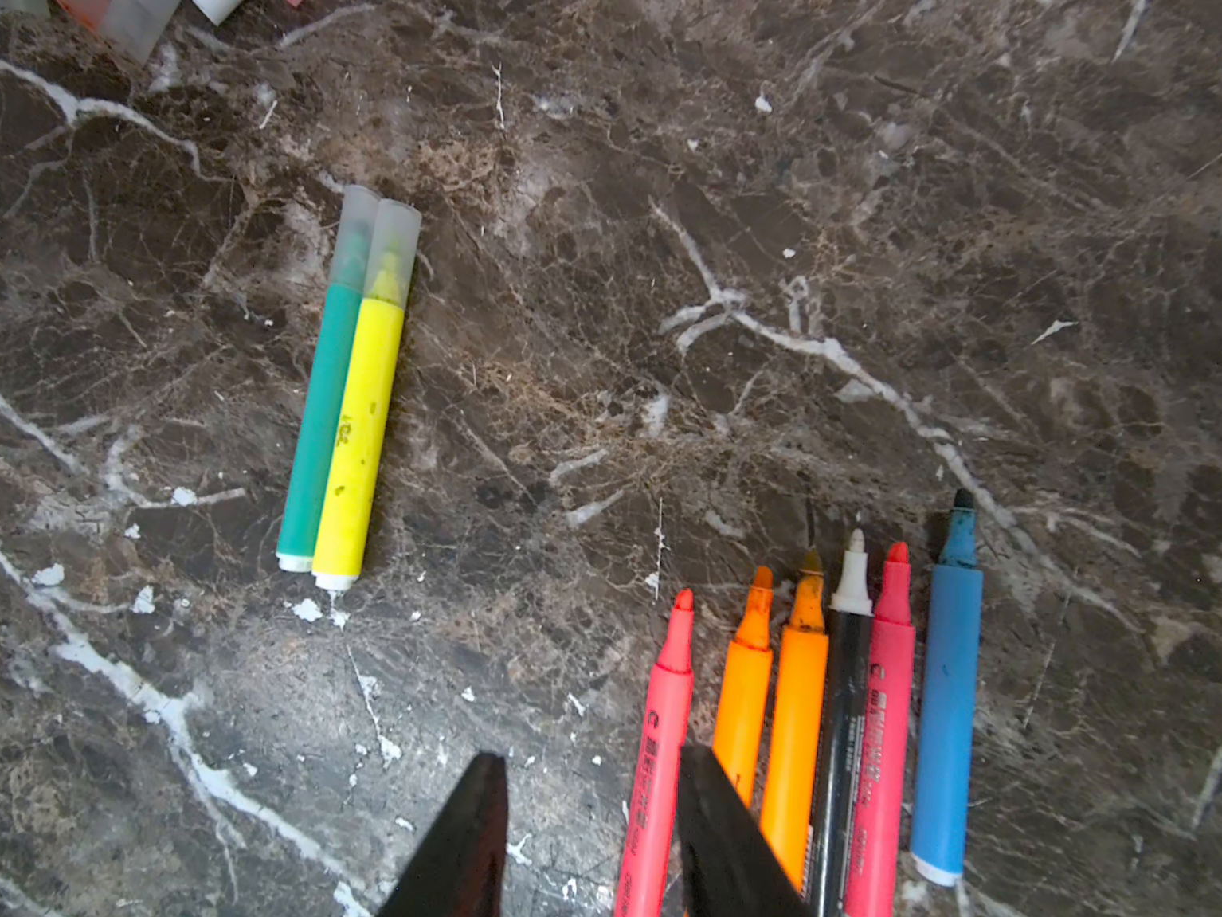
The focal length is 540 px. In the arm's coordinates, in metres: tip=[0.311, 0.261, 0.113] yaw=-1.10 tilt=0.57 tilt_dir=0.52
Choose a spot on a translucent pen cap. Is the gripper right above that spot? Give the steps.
Translucent pen cap: pixel (399, 221)
Where the gripper would land: (601, 655)
Gap right in the image ≈ -0.076 m
Gap up in the image ≈ 0.148 m
Image right, in the arm's axes = (cos(yaw), sin(yaw)) = (cos(-1.10), sin(-1.10)) = (0.454, -0.891)
Image up, in the arm's axes = (-sin(yaw), cos(yaw)) = (0.891, 0.454)
Move = gap right × image right + gap up × image up = -0.076 × (0.454, -0.891) + 0.148 × (0.891, 0.454) = (0.097, 0.135) m
Target = tip + move = (0.311, 0.261) + (0.097, 0.135) = (0.408, 0.396) m
Length of the move = √(0.097² + 0.135²) = 0.166 m
Lined up (within 0.02 m)? 0.166 ≥ 0.02, so no
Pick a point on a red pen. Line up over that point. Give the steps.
Red pen: pixel (665, 719)
Where the gripper would land: (601, 655)
Gap right in the image ≈ 0.022 m
Gap up in the image ≈ -0.017 m
Image right, in the arm's axes = (cos(yaw), sin(yaw)) = (cos(-1.10), sin(-1.10)) = (0.454, -0.891)
Image up, in the arm's axes = (-sin(yaw), cos(yaw)) = (0.891, 0.454)
Move = gap right × image right + gap up × image up = 0.022 × (0.454, -0.891) + (-0.017) × (0.891, 0.454) = (-0.005, -0.027) m
Target = tip + move = (0.311, 0.261) + (-0.005, -0.027) = (0.306, 0.234) m
Length of the move = √((-0.005)² + (-0.027)²) = 0.027 m
Lined up already (within 0.02 m)? 0.027 ≥ 0.02, so no
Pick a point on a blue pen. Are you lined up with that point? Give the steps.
Blue pen: pixel (957, 579)
Where the gripper would land: (601, 655)
Gap right in the image ≈ 0.122 m
Gap up in the image ≈ 0.028 m
Image right, in the arm's axes = (cos(yaw), sin(yaw)) = (cos(-1.10), sin(-1.10)) = (0.454, -0.891)
Image up, in the arm's axes = (-sin(yaw), cos(yaw)) = (0.891, 0.454)
Move = gap right × image right + gap up × image up = 0.122 × (0.454, -0.891) + 0.028 × (0.891, 0.454) = (0.080, -0.096) m
Target = tip + move = (0.311, 0.261) + (0.080, -0.096) = (0.391, 0.165) m
Length of the move = √(0.080² + (-0.096)²) = 0.125 m
Lined up (within 0.02 m)? 0.125 ≥ 0.02, so no
